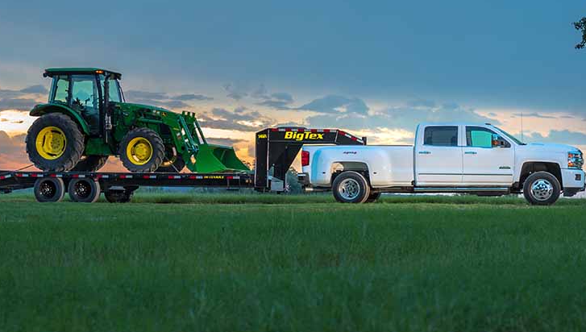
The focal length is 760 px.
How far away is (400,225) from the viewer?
37.2 ft

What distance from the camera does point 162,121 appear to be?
24453mm

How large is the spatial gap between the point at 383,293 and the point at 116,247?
4299 mm

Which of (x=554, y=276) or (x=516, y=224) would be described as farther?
(x=516, y=224)

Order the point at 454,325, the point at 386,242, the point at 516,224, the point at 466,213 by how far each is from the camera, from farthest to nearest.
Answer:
1. the point at 466,213
2. the point at 516,224
3. the point at 386,242
4. the point at 454,325

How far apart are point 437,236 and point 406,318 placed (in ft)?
17.1

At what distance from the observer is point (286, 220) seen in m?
12.2

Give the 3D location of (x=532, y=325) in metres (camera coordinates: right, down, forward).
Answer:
(1.53, 1.02, 4.84)

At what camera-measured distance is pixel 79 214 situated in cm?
1541

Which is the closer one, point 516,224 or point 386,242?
point 386,242

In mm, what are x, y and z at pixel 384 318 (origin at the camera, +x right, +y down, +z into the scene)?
(570, 956, 4752)

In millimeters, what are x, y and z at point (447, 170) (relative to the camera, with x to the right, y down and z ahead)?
(4549, 129, 22236)

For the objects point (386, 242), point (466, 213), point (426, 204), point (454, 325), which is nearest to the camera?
point (454, 325)

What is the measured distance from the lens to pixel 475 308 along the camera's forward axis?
5.13 metres

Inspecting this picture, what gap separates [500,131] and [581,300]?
17.4m

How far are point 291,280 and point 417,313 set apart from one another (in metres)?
1.51

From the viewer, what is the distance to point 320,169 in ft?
73.6

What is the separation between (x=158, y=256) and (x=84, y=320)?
10.4ft

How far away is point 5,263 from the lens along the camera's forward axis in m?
7.72

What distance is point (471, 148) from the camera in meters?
22.2

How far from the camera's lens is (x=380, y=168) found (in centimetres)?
2220

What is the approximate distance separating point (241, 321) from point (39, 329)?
4.14ft
